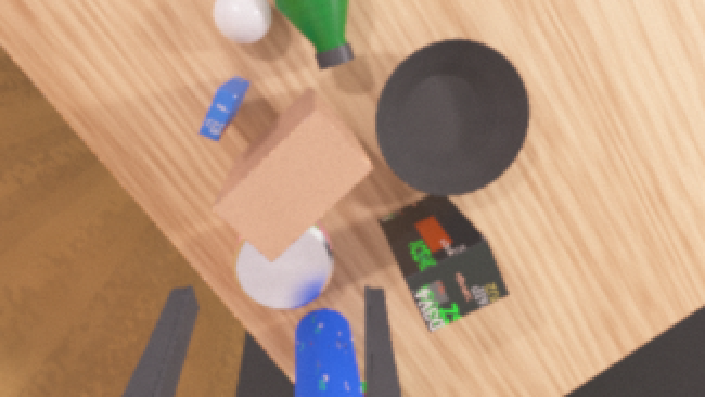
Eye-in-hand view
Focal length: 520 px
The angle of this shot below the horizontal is 71 degrees.
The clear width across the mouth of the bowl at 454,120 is 12.8 centimetres.
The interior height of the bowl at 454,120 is 3.5 centimetres.
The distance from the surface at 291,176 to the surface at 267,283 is 16.0 centimetres.
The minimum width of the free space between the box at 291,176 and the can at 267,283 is 0.8 centimetres.
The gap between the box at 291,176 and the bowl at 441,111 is 1.6 centimetres.
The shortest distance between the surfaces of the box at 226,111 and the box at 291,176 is 2.4 centimetres.
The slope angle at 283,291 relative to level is 0 degrees.
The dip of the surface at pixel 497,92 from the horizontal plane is 48 degrees.
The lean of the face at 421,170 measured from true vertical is 41 degrees.
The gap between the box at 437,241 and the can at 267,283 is 4.7 centimetres.
